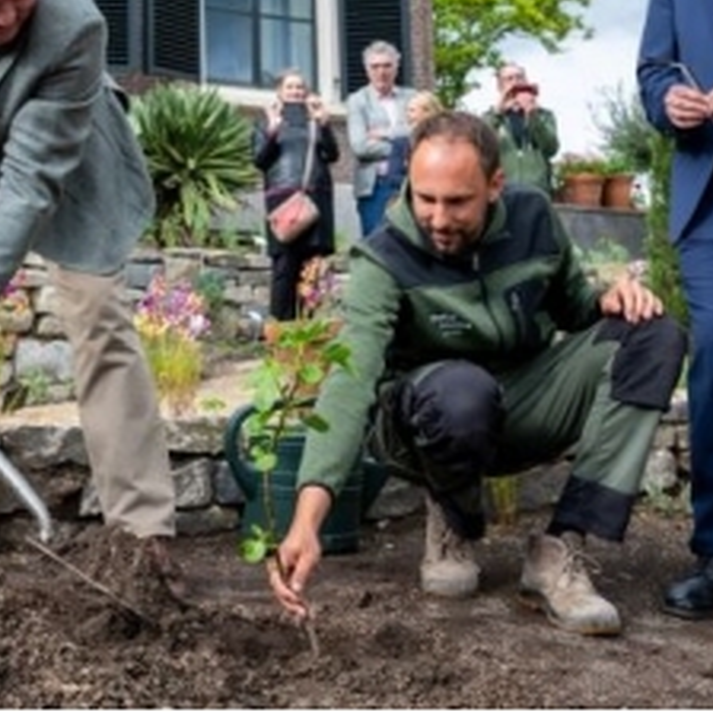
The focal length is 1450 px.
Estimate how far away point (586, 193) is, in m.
12.117
